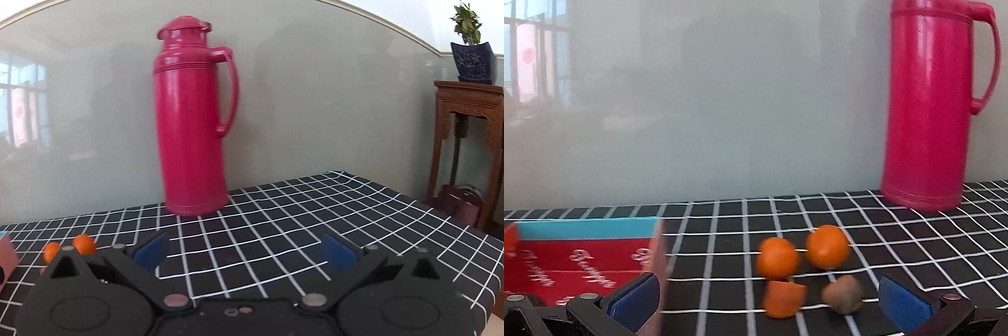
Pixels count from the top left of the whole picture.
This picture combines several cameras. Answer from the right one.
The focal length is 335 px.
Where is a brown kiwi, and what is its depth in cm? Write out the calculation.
Position in the image: (843, 292)
Edges: (828, 305), (861, 285)
Apparent span = sqrt((861 - 828)**2 + (305 - 285)**2) = 39 px
Physical span ~ 3.0 cm
Distance from the camera = focal length * physical span / apparent span = 335 * 3.0 / 39 = 25.8 cm
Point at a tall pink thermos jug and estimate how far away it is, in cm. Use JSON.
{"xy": [933, 83], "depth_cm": 39.5}
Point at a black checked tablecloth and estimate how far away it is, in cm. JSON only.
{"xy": [973, 245], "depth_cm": 34.7}
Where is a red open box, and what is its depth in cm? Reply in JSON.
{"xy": [560, 272], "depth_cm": 29.4}
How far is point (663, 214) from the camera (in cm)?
44.5
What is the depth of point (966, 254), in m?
0.33
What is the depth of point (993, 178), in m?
0.58
